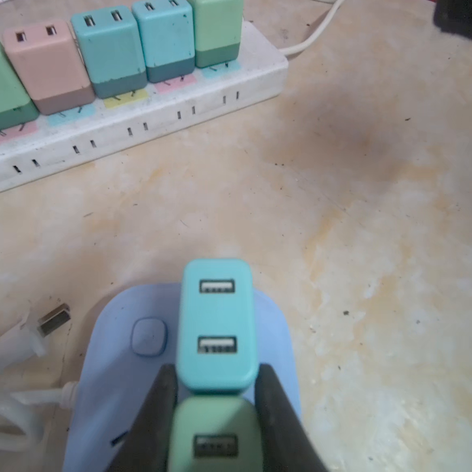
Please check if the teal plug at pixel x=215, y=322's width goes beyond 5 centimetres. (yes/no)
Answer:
no
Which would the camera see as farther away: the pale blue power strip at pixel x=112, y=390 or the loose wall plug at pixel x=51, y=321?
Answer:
the loose wall plug
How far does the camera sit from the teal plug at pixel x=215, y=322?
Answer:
8.6 centimetres
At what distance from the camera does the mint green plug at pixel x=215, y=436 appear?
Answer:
6.5 centimetres
